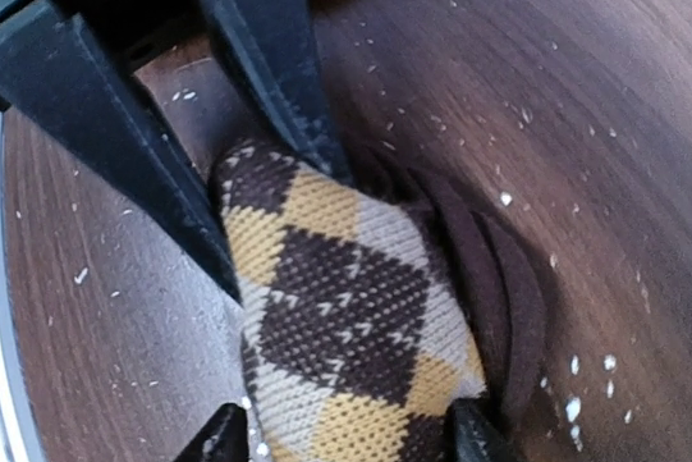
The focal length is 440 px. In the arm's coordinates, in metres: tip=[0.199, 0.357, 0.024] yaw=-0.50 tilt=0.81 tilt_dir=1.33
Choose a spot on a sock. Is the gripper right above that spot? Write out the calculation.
Sock: pixel (346, 323)
Spot straight below the gripper: (345, 424)
Gap right in the image: about 0.008 m
Gap up in the image: about 0.023 m
Image right, in the arm's axes = (cos(yaw), sin(yaw)) = (cos(-0.50), sin(-0.50)) = (0.878, -0.479)
Image up, in the arm's axes = (-sin(yaw), cos(yaw)) = (0.479, 0.878)
Move = gap right * image right + gap up * image up = 0.008 * (0.878, -0.479) + 0.023 * (0.479, 0.878) = (0.018, 0.016) m
Goal = tip + move = (0.199, 0.357) + (0.018, 0.016) = (0.217, 0.373) m
Length of the move = sqrt(0.018^2 + 0.016^2) = 0.024 m
Lined up (within 0.02 m)? 0.024 >= 0.02, so no
